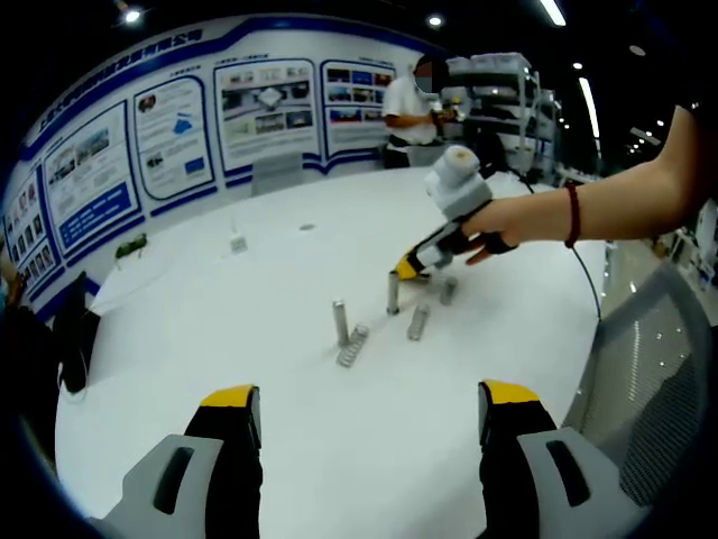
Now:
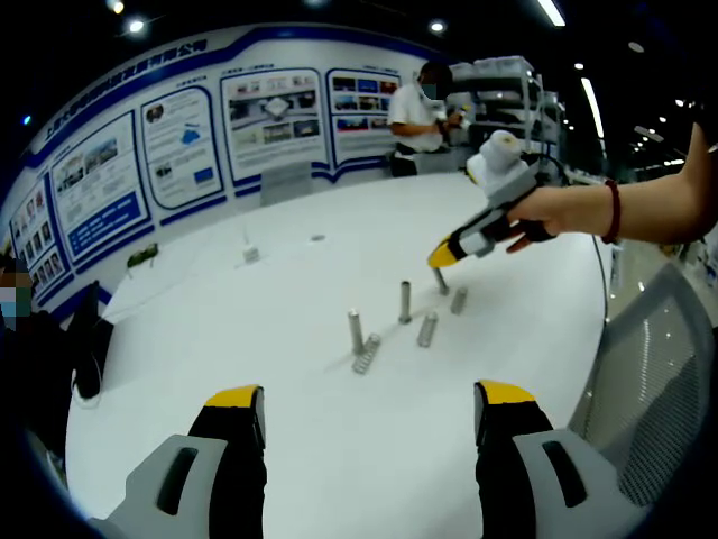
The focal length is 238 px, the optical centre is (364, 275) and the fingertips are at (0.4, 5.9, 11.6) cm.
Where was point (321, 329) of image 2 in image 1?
[306, 320]
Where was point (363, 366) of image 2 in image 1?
[348, 359]
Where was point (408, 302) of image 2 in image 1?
[396, 293]
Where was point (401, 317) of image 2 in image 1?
[389, 308]
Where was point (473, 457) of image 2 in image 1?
[476, 456]
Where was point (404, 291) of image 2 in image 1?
[392, 281]
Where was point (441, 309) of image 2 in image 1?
[431, 300]
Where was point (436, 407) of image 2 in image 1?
[428, 403]
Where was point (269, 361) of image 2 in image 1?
[257, 354]
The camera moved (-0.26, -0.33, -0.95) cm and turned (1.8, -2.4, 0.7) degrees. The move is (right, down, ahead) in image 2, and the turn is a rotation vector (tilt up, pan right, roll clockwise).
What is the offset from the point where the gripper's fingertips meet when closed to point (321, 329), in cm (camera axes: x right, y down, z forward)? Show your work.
Same point in image 1: (306, 320)
Lens distortion: small
Without the rotation = (306, 320) rotated by (-1.8, 2.4, -0.7) degrees = (317, 328)
Disparity in x = 317 - 321 = -4 px, too small to triangulate
Depth ~ 30.4 cm
Right of the camera ~ -5.7 cm
Down from the camera ~ 7.2 cm
From the fingertips = (right, down, depth) - fingertips = (-5.7, 7.2, 30.4) - (0.4, 5.9, 11.6) = (-6.1, 1.3, 18.8) cm
Between the fingers? no
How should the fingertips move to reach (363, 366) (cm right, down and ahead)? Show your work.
Same point in image 1: (348, 359)
Lens distortion: small
Without the rotation = (348, 359) rotated by (-1.8, 2.4, -0.7) degrees = (359, 367)
Disparity in x = 359 - 363 = -4 px, too small to triangulate
Depth ~ 24.6 cm
Right of the camera ~ -0.1 cm
Down from the camera ~ 9.9 cm
From the fingertips = (right, down, depth) - fingertips = (-0.1, 9.9, 24.6) - (0.4, 5.9, 11.6) = (-0.5, 4.0, 13.0) cm
Between the fingers? no
